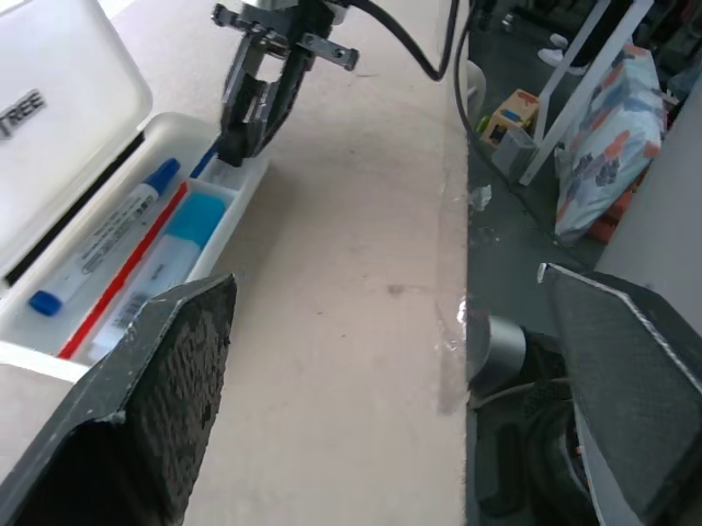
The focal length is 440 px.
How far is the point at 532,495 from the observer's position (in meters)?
0.277

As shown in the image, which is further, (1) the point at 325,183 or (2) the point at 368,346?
(1) the point at 325,183

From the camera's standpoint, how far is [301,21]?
252 mm

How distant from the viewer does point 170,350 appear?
0.222 feet

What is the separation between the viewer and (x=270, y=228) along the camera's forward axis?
28.2 cm

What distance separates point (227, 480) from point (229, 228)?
145 mm

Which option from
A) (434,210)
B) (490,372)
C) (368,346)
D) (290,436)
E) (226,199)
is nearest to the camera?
(290,436)

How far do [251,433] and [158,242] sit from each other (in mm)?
126

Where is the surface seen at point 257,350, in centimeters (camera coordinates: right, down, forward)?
(-5.0, 4.5, 22.7)

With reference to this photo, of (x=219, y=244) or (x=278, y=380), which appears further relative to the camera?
(x=219, y=244)

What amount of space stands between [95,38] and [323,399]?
0.258 metres

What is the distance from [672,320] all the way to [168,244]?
9.68 inches

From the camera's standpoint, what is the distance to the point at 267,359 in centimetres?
22.4

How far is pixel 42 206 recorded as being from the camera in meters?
0.233

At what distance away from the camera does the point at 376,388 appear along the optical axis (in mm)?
226

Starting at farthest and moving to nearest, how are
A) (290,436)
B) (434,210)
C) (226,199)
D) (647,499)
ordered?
(434,210) > (226,199) > (290,436) > (647,499)

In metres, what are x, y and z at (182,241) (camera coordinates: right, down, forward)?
(-0.101, -0.014, 0.256)

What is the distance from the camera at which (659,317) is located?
6.6cm

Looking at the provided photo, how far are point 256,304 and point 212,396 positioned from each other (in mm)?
161

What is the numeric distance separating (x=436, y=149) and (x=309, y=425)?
0.853 ft

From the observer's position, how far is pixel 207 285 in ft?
0.281

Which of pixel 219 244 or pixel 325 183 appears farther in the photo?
pixel 325 183

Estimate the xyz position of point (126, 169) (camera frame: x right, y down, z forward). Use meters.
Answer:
(-0.149, -0.063, 0.284)
